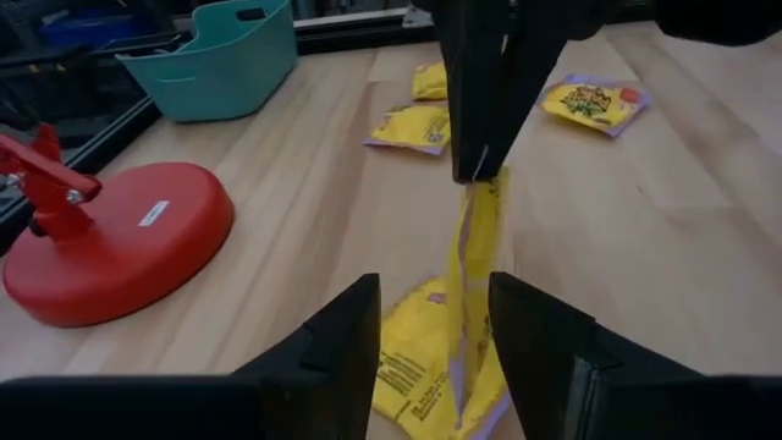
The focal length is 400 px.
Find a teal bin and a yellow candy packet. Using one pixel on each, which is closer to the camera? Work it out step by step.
Teal bin: at (210, 81), depth ≈ 40.0 cm
Yellow candy packet: at (599, 103), depth ≈ 33.6 cm
Compare the depths: 33.6 < 40.0
Closer to the camera: yellow candy packet
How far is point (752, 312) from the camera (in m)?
0.190
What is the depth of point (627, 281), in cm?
21.3
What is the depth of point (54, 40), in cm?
245.8
